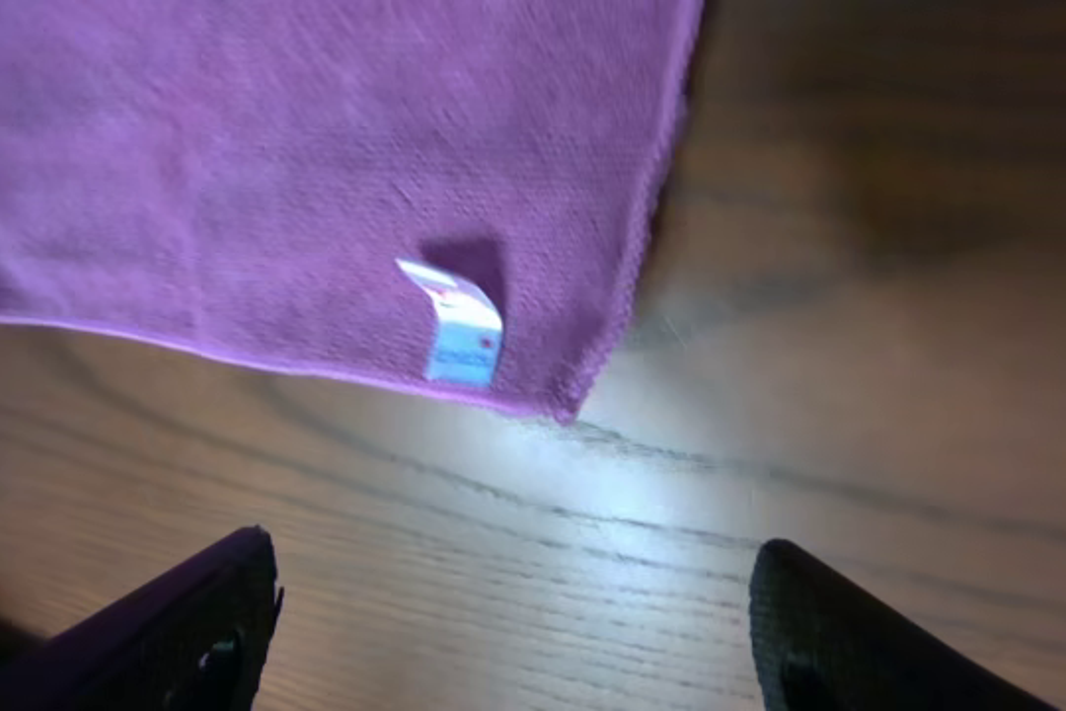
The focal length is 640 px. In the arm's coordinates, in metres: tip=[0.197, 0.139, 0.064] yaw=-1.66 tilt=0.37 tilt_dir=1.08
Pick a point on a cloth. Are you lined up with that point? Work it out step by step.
Cloth: at (212, 151)
Going straight down, the gripper lands at: (612, 408)
Gap right in the picture ≈ -0.121 m
Gap up in the picture ≈ 0.063 m
Picture right, in the arm's axes = (cos(yaw), sin(yaw)) = (cos(-1.66), sin(-1.66)) = (-0.089, -0.996)
Picture up, in the arm's axes = (-sin(yaw), cos(yaw)) = (0.996, -0.089)
Move = gap right × picture right + gap up × picture up = -0.121 × (-0.089, -0.996) + 0.063 × (0.996, -0.089) = (0.074, 0.115) m
New position = tip + move = (0.197, 0.139) + (0.074, 0.115) = (0.271, 0.254) m
Distance to move = √(0.074² + 0.115²) = 0.137 m
Lined up (within 0.02 m)? 0.137 ≥ 0.02, so no
